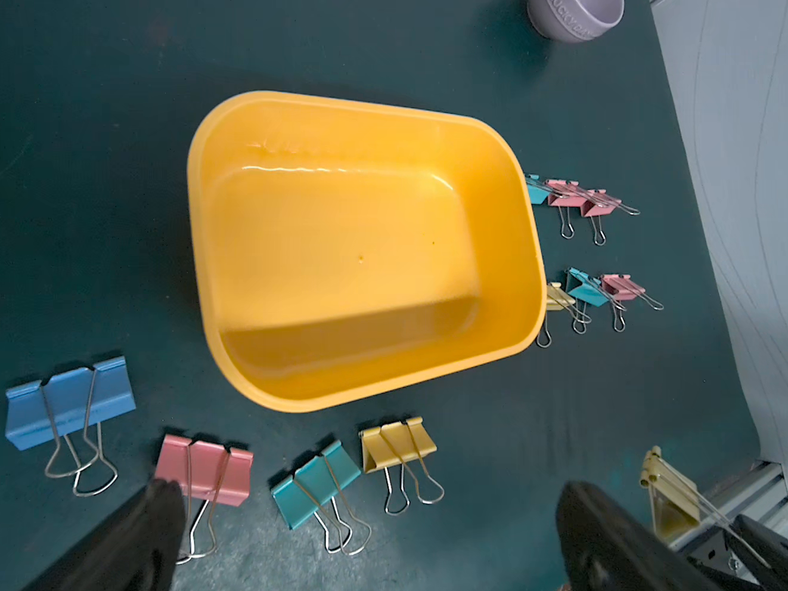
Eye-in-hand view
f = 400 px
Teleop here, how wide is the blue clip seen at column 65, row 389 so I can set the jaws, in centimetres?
2.9
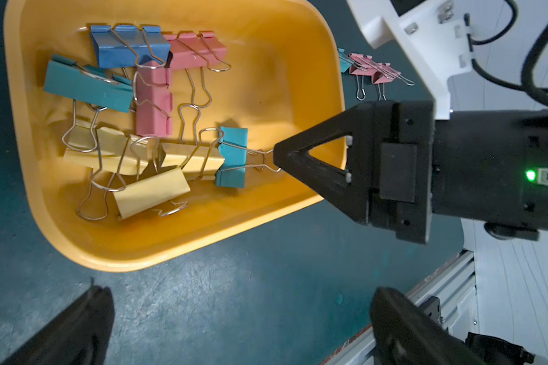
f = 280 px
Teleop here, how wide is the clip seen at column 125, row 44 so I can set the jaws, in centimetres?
3.1
